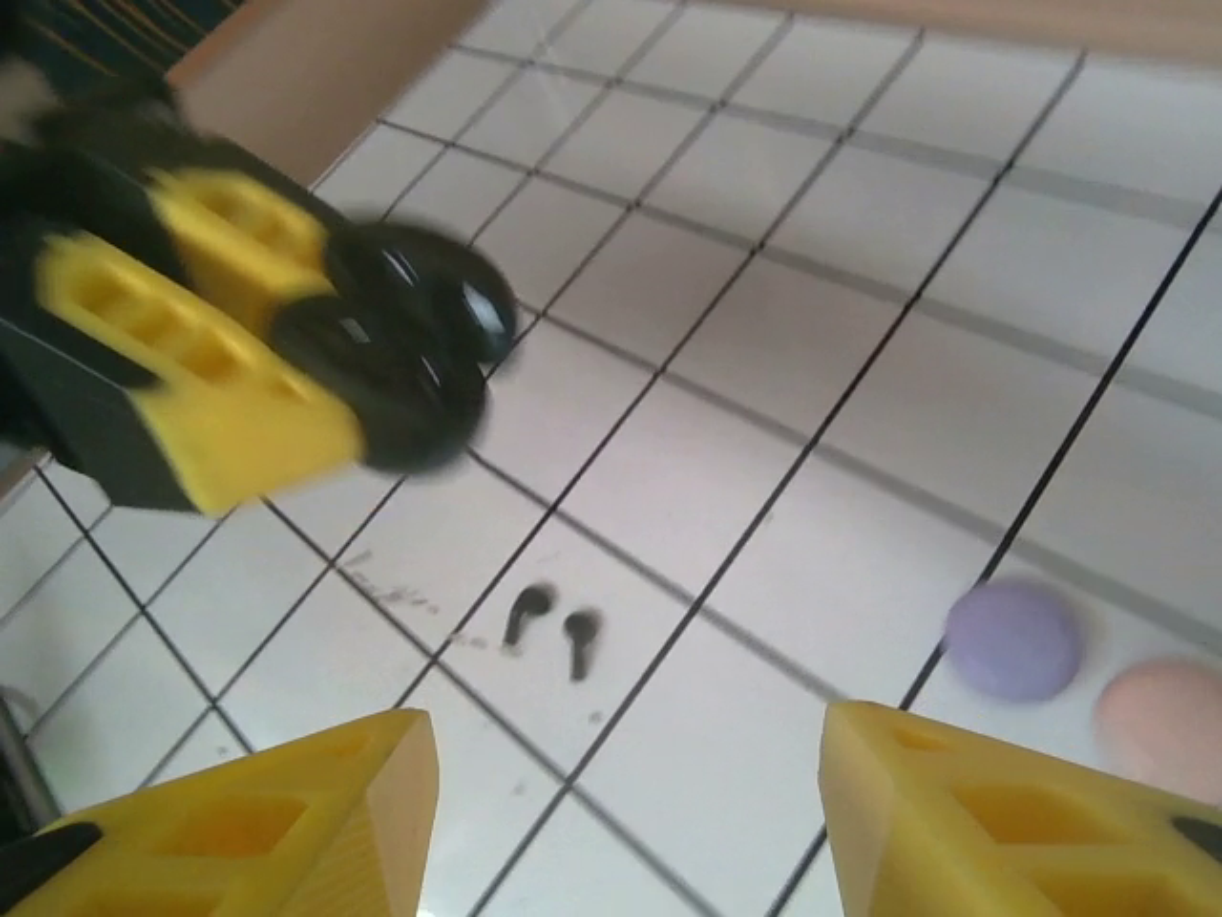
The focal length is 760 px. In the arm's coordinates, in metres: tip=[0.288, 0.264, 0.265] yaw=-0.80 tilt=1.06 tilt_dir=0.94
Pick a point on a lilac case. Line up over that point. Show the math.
Lilac case: pixel (1016, 635)
Where the gripper would land: (811, 884)
Gap right in the picture ≈ 0.093 m
Gap up in the picture ≈ 0.081 m
Picture right, in the arm's axes = (cos(yaw), sin(yaw)) = (cos(-0.80), sin(-0.80)) = (0.697, -0.717)
Picture up, in the arm's axes = (-sin(yaw), cos(yaw)) = (0.717, 0.697)
Move = gap right × picture right + gap up × picture up = 0.093 × (0.697, -0.717) + 0.081 × (0.717, 0.697) = (0.123, -0.010) m
New position = tip + move = (0.288, 0.264) + (0.123, -0.010) = (0.411, 0.254) m
Distance to move = √(0.123² + (-0.010)²) = 0.123 m
Already lined up (within 0.02 m)? 0.123 ≥ 0.02, so no
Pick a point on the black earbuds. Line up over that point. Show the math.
Black earbuds: pixel (583, 625)
Where the gripper would land: (811, 884)
Gap right in the picture ≈ -0.093 m
Gap up in the picture ≈ 0.115 m
Picture right, in the arm's axes = (cos(yaw), sin(yaw)) = (cos(-0.80), sin(-0.80)) = (0.697, -0.717)
Picture up, in the arm's axes = (-sin(yaw), cos(yaw)) = (0.717, 0.697)
Move = gap right × picture right + gap up × picture up = -0.093 × (0.697, -0.717) + 0.115 × (0.717, 0.697) = (0.018, 0.147) m
New position = tip + move = (0.288, 0.264) + (0.018, 0.147) = (0.306, 0.411) m
Distance to move = √(0.018² + 0.147²) = 0.148 m
Already lined up (within 0.02 m)? 0.148 ≥ 0.02, so no
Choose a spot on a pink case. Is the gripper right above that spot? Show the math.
Pink case: pixel (1163, 717)
Where the gripper would land: (811, 884)
Gap right in the picture ≈ 0.132 m
Gap up in the picture ≈ 0.047 m
Picture right, in the arm's axes = (cos(yaw), sin(yaw)) = (cos(-0.80), sin(-0.80)) = (0.697, -0.717)
Picture up, in the arm's axes = (-sin(yaw), cos(yaw)) = (0.717, 0.697)
Move = gap right × picture right + gap up × picture up = 0.132 × (0.697, -0.717) + 0.047 × (0.717, 0.697) = (0.126, -0.062) m
New position = tip + move = (0.288, 0.264) + (0.126, -0.062) = (0.414, 0.202) m
Distance to move = √(0.126² + (-0.062)²) = 0.140 m
Lined up (within 0.02 m)? 0.140 ≥ 0.02, so no
